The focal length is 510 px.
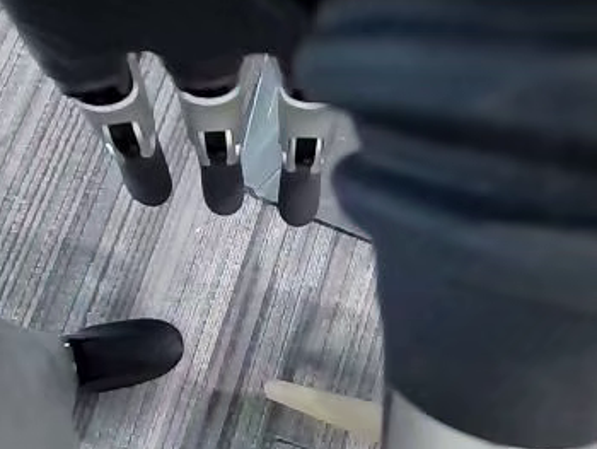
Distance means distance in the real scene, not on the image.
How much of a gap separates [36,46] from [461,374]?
8.0 centimetres

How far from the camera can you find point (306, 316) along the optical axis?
1.996 feet

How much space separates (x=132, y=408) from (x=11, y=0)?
0.52 m

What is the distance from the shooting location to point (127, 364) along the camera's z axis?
488mm

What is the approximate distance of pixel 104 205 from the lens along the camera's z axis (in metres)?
0.56

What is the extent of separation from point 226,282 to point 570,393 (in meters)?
0.54

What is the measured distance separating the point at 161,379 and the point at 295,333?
16.4cm

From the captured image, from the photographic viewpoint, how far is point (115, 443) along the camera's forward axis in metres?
0.51

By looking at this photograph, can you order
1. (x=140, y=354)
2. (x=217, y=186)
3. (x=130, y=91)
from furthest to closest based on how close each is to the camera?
(x=140, y=354)
(x=217, y=186)
(x=130, y=91)

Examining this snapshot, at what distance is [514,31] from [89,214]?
56.5 cm

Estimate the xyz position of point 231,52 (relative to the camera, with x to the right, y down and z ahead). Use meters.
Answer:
(-0.012, -0.030, 0.097)

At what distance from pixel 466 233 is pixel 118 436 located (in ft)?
1.79

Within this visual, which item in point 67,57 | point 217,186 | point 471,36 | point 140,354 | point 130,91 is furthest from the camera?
point 140,354

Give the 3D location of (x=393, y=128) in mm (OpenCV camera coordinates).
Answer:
(10, -10, 58)

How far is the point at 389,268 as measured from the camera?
6.4cm

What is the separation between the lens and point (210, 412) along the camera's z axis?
0.55m

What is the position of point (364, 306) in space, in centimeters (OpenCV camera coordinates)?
(8.1, 10.3, 63.7)

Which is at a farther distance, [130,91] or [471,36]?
[130,91]

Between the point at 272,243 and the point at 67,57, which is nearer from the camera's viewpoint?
the point at 67,57

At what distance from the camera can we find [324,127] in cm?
15.8

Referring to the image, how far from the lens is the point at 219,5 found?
0.08 metres

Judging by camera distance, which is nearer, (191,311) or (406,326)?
(406,326)

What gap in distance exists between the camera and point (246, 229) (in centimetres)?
60.9
